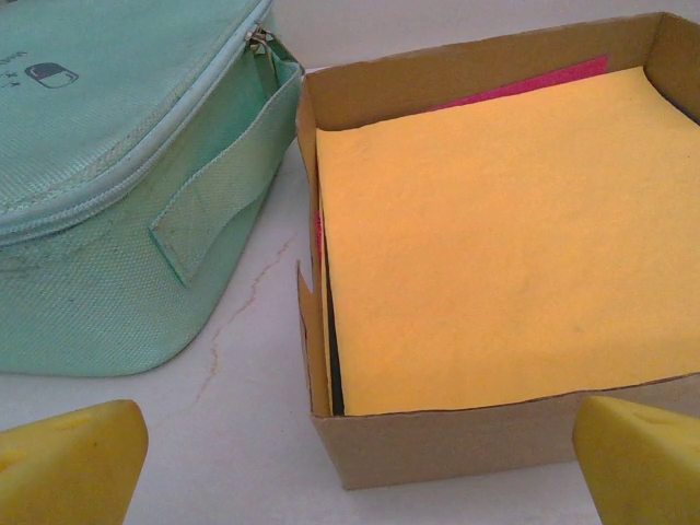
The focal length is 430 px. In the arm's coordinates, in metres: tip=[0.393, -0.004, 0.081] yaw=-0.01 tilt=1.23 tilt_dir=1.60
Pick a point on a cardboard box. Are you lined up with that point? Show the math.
Cardboard box: pixel (389, 448)
Spot straight below the gripper: (380, 511)
Offset right in the image: about 0.006 m
Offset up in the image: about 0.006 m
Image right, in the arm's axes = (cos(yaw), sin(yaw)) = (cos(-0.01), sin(-0.01)) = (1.000, -0.010)
Image up, in the arm's axes = (-sin(yaw), cos(yaw)) = (0.010, 1.000)
Move = offset right * image right + offset up * image up = 0.006 * (1.000, -0.010) + 0.006 * (0.010, 1.000) = (0.006, 0.006) m
Target = tip + move = (0.393, -0.004) + (0.006, 0.006) = (0.399, 0.002) m
Distance to move = sqrt(0.006^2 + 0.006^2) = 0.008 m
Lined up (within 0.02 m)? 0.008 < 0.02, so yes
